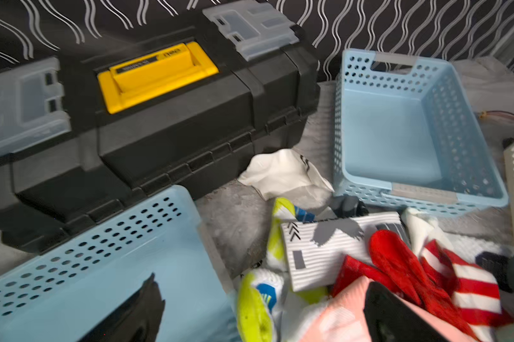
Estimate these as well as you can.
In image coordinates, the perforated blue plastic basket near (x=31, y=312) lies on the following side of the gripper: left.
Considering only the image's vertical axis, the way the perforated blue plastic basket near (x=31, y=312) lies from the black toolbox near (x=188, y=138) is down.
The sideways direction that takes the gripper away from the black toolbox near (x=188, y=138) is right.
